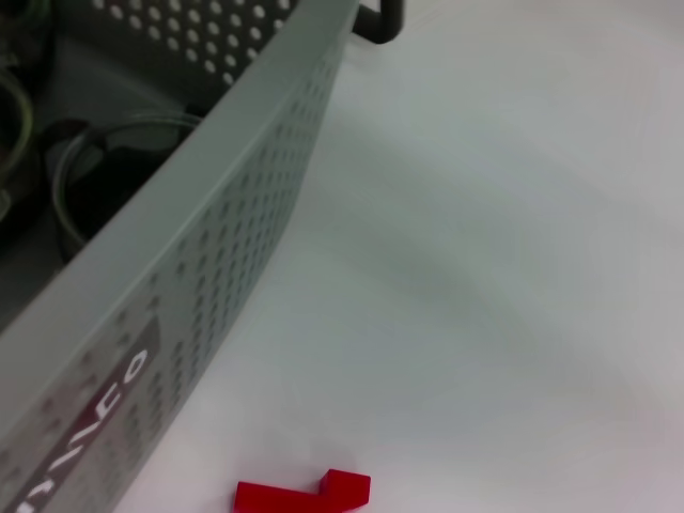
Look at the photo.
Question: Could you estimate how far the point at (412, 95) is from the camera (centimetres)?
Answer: 36.6 centimetres

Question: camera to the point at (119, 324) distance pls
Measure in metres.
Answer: 0.124 metres

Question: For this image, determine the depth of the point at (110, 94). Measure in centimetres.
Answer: 31.2 centimetres

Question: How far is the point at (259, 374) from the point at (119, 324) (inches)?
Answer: 5.5 inches

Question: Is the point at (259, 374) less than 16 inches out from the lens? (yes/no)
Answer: yes

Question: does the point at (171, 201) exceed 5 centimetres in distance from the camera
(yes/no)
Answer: yes

